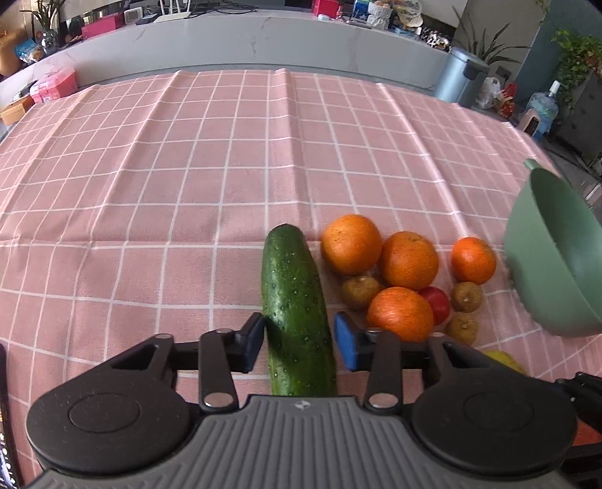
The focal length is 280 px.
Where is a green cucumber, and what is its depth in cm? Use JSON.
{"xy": [295, 312], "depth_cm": 13.9}
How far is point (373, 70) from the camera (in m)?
1.377
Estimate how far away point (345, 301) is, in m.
0.185
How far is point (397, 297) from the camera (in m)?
0.161
